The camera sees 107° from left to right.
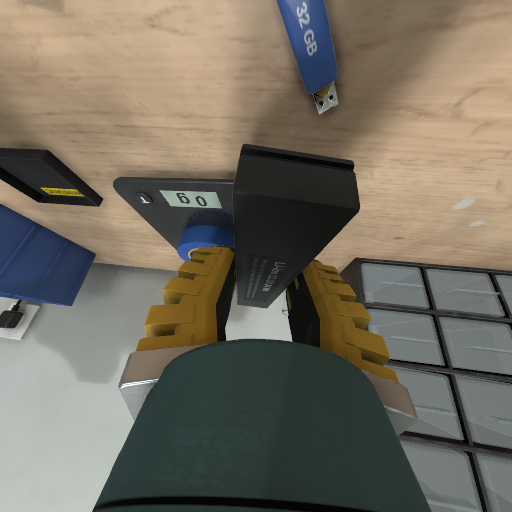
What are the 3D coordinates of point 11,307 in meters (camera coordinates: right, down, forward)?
(-0.641, 0.135, 0.490)

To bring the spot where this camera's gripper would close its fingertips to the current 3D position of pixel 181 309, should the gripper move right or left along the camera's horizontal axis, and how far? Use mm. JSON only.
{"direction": "left", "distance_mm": 32}

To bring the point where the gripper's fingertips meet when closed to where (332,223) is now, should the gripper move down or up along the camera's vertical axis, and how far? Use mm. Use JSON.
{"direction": "up", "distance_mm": 27}

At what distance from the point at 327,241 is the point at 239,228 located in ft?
0.10

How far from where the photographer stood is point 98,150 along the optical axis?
0.18 m

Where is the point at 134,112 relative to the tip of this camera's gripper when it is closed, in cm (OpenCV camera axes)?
(-9.7, -12.5, 2.4)

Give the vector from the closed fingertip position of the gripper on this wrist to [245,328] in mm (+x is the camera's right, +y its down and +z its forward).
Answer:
(-30, 156, 329)

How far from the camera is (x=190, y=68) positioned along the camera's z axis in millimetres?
114

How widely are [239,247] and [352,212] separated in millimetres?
45

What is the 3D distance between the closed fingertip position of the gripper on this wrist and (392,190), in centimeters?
15.9

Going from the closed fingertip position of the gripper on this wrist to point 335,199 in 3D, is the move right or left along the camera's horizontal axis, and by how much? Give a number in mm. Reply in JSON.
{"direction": "right", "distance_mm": 17}

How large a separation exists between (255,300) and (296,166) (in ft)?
0.48

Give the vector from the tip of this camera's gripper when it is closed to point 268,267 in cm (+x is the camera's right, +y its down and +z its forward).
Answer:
(0.2, -1.1, -1.9)

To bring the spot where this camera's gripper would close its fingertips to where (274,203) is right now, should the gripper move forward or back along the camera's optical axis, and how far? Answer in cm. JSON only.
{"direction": "back", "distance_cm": 6.5}

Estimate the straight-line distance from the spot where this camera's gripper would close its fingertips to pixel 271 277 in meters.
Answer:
0.008

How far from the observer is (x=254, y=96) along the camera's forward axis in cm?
12.3

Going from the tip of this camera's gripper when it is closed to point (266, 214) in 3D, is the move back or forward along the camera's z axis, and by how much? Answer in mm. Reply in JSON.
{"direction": "back", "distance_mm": 60}

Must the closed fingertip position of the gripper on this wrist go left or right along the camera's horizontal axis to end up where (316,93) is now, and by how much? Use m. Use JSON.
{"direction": "right", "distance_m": 0.032}

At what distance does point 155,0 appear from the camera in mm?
92

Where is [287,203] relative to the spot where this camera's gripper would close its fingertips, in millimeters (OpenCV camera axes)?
(4, -31, -65)
